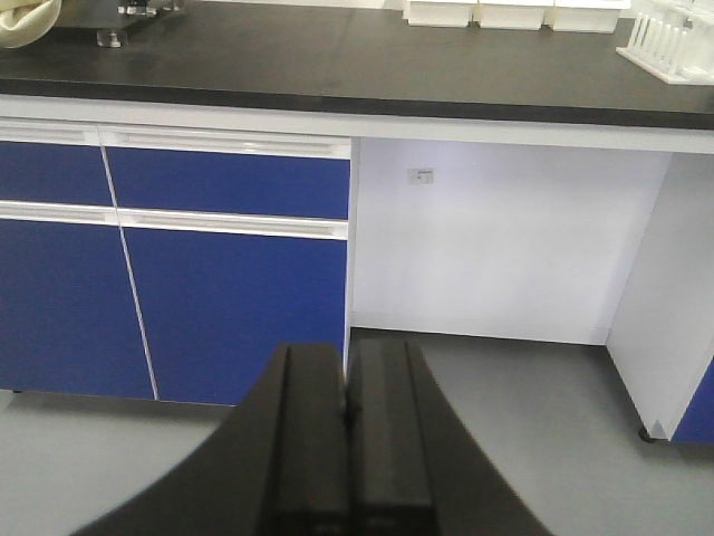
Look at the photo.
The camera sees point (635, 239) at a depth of 125 cm.
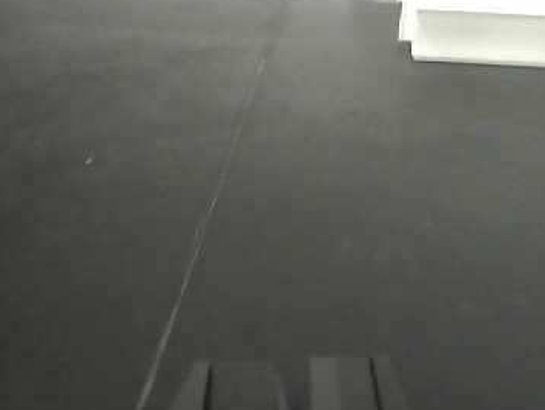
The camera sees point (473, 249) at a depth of 43 cm.
